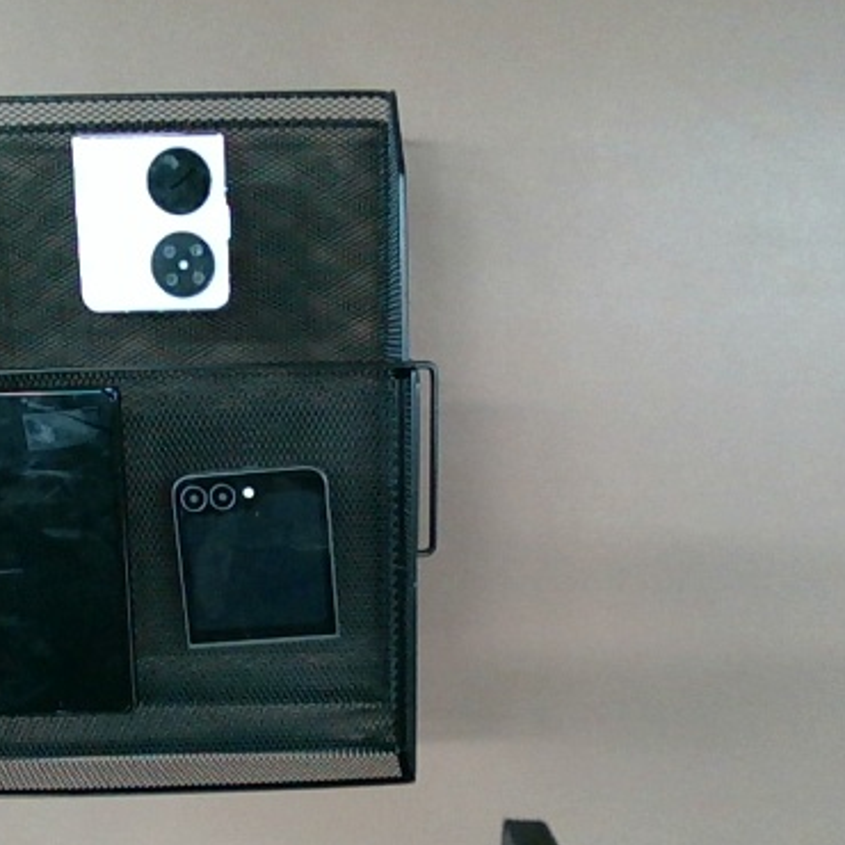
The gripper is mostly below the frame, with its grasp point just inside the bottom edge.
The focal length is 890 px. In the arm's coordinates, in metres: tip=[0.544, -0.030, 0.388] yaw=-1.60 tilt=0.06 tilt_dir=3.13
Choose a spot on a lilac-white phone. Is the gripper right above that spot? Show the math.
Lilac-white phone: at (154, 222)
Where the gripper would land: (277, 557)
Gap right in the picture ~ -0.059 m
Gap up in the picture ~ 0.158 m
Picture right, in the arm's axes = (cos(yaw), sin(yaw)) = (cos(-1.60), sin(-1.60)) = (-0.029, -1.000)
Picture up, in the arm's axes = (-sin(yaw), cos(yaw)) = (1.000, -0.029)
Move = gap right * picture right + gap up * picture up = -0.059 * (-0.029, -1.000) + 0.158 * (1.000, -0.029) = (0.160, 0.054) m
Target = tip + move = (0.544, -0.030) + (0.160, 0.054) = (0.704, 0.024) m
Length of the move = sqrt(0.160**2 + 0.054**2) = 0.169 m
Lined up (within 0.02 m)? 0.169 >= 0.02, so no
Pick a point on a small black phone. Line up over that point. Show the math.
Small black phone: at (254, 558)
Where the gripper would land: (277, 557)
Gap right in the picture ~ -0.011 m
Gap up in the picture ~ 0.000 m
Picture right, in the arm's axes = (cos(yaw), sin(yaw)) = (cos(-1.60), sin(-1.60)) = (-0.029, -1.000)
Picture up, in the arm's axes = (-sin(yaw), cos(yaw)) = (1.000, -0.029)
Move = gap right * picture right + gap up * picture up = -0.011 * (-0.029, -1.000) + 0.000 * (1.000, -0.029) = (0.000, 0.011) m
Target = tip + move = (0.544, -0.030) + (0.000, 0.011) = (0.544, -0.019) m
Length of the move = sqrt(0.000**2 + 0.011**2) = 0.011 m
Lined up before moving (within 0.02 m)? 0.011 < 0.02, so yes
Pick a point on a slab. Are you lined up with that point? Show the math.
Slab: at (49, 551)
Where the gripper would land: (277, 557)
Gap right in the picture ~ -0.109 m
Gap up in the picture ~ 0.003 m
Picture right, in the arm's axes = (cos(yaw), sin(yaw)) = (cos(-1.60), sin(-1.60)) = (-0.029, -1.000)
Picture up, in the arm's axes = (-sin(yaw), cos(yaw)) = (1.000, -0.029)
Move = gap right * picture right + gap up * picture up = -0.109 * (-0.029, -1.000) + 0.003 * (1.000, -0.029) = (0.006, 0.109) m
Target = tip + move = (0.544, -0.030) + (0.006, 0.109) = (0.550, 0.079) m
Length of the move = sqrt(0.006**2 + 0.109**2) = 0.109 m
Lined up (within 0.02 m)? 0.109 >= 0.02, so no
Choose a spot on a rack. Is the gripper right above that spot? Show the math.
Rack: at (145, 768)
Where the gripper would land: (277, 557)
Gap right in the picture ~ -0.069 m
Gap up in the picture ~ -0.107 m
Picture right, in the arm's axes = (cos(yaw), sin(yaw)) = (cos(-1.60), sin(-1.60)) = (-0.029, -1.000)
Picture up, in the arm's axes = (-sin(yaw), cos(yaw)) = (1.000, -0.029)
Move = gap right * picture right + gap up * picture up = -0.069 * (-0.029, -1.000) + (-0.107) * (1.000, -0.029) = (-0.105, 0.072) m
Target = tip + move = (0.544, -0.030) + (-0.105, 0.072) = (0.439, 0.042) m
Length of the move = sqrt((-0.105)**2 + 0.072**2) = 0.127 m
Lined up (within 0.02 m)? 0.127 >= 0.02, so no
